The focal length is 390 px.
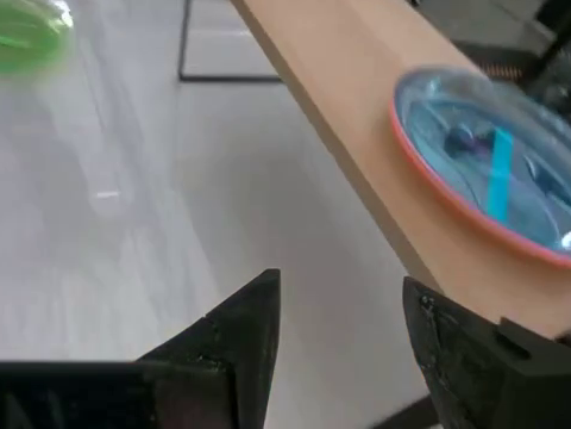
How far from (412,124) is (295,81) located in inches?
2.94

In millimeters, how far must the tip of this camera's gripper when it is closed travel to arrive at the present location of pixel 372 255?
262

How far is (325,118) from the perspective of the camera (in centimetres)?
21.6

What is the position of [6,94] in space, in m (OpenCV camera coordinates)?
(-0.247, -0.106, 0.348)

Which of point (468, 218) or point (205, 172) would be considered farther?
point (205, 172)

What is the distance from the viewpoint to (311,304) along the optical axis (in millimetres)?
309

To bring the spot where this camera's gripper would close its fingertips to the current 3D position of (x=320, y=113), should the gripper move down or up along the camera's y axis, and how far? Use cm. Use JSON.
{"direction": "up", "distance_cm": 7.6}

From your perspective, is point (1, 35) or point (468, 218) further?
point (1, 35)

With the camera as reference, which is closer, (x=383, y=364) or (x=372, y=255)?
(x=383, y=364)

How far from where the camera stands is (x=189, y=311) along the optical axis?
10.88 inches

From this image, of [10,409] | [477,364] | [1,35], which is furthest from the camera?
[1,35]

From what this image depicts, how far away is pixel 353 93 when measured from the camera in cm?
23.7

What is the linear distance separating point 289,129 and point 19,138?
0.838 ft

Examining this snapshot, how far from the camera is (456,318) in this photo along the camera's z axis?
0.243 feet

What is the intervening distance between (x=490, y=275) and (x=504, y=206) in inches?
1.74

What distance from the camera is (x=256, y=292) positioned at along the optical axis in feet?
0.291

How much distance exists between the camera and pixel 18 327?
0.239m

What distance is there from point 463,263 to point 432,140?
0.075m

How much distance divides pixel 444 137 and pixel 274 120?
0.826 feet

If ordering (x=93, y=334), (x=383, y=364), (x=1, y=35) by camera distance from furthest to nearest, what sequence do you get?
1. (x=1, y=35)
2. (x=383, y=364)
3. (x=93, y=334)

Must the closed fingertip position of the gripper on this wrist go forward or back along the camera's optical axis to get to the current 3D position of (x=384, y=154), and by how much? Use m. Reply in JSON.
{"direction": "forward", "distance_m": 0.100}

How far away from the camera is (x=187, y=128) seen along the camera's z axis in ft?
1.283

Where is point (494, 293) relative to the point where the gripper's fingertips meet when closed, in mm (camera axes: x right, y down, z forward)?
(79, 16, 60)

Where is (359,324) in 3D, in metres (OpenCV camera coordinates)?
(0.061, 0.089, 0.311)

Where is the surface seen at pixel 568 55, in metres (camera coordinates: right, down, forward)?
(1.618, -0.909, 2.132)

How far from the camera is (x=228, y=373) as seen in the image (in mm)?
60

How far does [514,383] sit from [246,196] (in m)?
0.314
